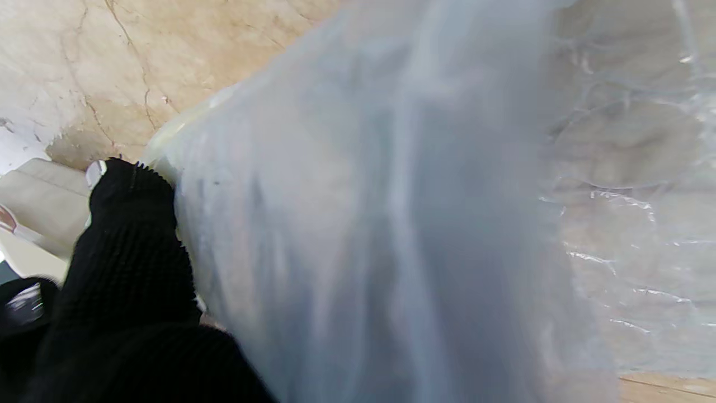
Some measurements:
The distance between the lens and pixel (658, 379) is 8 in.
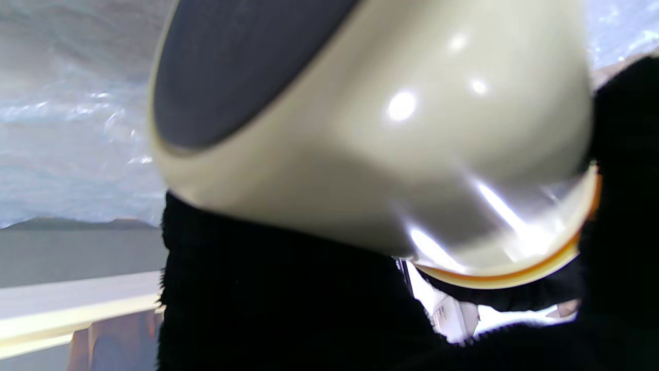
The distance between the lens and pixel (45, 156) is 8 in.
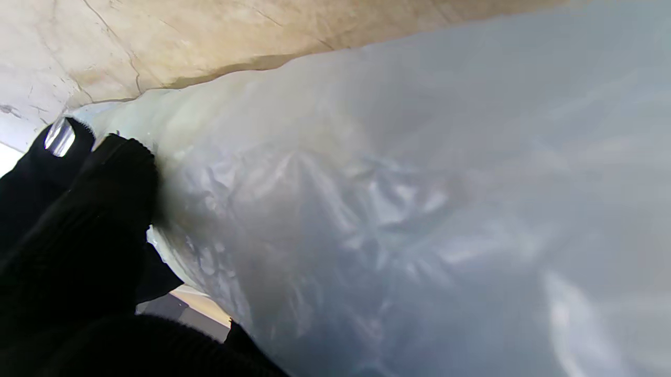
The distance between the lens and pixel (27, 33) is 6 in.
